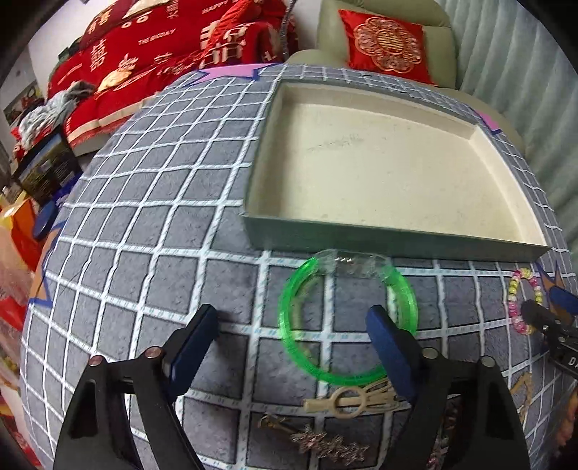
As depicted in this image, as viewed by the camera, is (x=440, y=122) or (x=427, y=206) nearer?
(x=427, y=206)

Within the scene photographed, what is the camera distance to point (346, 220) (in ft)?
0.487

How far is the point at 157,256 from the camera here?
13.6 cm

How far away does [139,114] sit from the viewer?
25.3 cm

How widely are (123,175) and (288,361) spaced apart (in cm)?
23.7

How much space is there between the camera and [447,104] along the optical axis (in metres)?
0.305

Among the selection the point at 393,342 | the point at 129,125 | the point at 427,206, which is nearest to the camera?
the point at 393,342

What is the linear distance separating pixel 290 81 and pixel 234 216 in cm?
18.8

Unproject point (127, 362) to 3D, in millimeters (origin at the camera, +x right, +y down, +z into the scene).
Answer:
(-62, 44, 59)

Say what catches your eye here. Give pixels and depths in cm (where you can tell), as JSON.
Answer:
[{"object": "shallow cream-lined tray", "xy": [379, 163], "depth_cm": 17.8}, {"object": "grey grid-patterned table", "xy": [145, 224], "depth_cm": 14.9}, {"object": "translucent green plastic bangle", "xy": [347, 322]}, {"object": "dark ornate pin", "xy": [325, 445]}, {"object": "cream hair clip", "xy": [350, 398], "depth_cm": 9.6}]

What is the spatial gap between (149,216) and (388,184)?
19.7cm

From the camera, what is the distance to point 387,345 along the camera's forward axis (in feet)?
0.270

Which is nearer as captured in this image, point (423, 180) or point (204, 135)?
point (423, 180)

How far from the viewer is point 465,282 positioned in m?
0.127

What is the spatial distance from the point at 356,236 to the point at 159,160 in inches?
8.02

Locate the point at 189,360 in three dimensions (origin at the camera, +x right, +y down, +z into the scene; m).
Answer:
(-0.041, 0.045, 0.074)

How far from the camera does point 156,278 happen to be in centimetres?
12.8

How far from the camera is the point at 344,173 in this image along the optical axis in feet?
0.558
